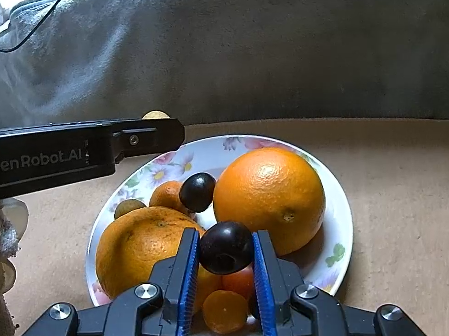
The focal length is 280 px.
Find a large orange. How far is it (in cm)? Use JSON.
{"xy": [270, 188], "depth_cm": 13.7}
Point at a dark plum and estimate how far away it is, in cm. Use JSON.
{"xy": [226, 244], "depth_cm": 11.2}
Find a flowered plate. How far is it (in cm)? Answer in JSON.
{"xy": [323, 260], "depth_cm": 14.7}
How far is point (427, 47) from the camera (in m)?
0.176
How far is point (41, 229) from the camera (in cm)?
24.9
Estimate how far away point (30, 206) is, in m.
0.283
